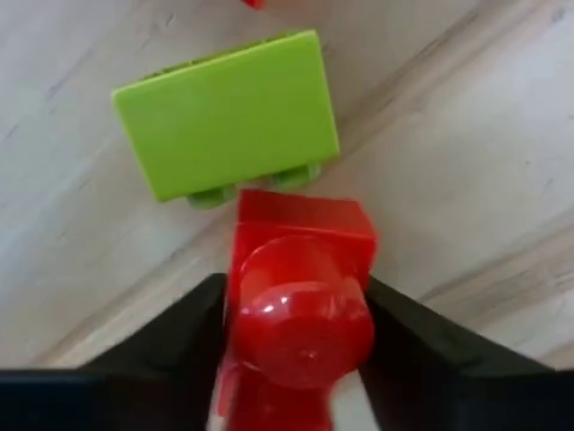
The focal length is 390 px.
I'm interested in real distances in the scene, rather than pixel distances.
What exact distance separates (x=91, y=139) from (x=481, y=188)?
96mm

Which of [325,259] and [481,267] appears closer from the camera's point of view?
[325,259]

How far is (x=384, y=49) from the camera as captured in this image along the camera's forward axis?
0.277ft

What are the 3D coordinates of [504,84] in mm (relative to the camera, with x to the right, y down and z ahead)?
(47, -29, 89)

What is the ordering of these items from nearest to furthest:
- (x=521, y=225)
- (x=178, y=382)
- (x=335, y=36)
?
(x=178, y=382)
(x=335, y=36)
(x=521, y=225)

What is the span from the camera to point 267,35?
82mm

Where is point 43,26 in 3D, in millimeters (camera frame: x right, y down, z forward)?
(-52, -40, 78)

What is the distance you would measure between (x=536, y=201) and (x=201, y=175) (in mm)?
86

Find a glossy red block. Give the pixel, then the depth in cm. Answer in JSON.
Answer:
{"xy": [299, 304], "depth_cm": 7.0}

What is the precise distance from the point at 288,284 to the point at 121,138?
54 millimetres

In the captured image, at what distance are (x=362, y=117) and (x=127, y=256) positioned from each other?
7.1cm

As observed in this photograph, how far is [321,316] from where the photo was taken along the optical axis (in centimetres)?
7.0

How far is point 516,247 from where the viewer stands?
0.108 meters

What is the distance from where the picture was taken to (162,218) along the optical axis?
0.099m

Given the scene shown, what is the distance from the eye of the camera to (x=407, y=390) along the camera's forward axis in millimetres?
73

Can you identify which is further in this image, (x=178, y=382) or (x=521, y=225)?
(x=521, y=225)

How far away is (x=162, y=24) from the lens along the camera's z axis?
8.0 cm

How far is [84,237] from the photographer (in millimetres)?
100
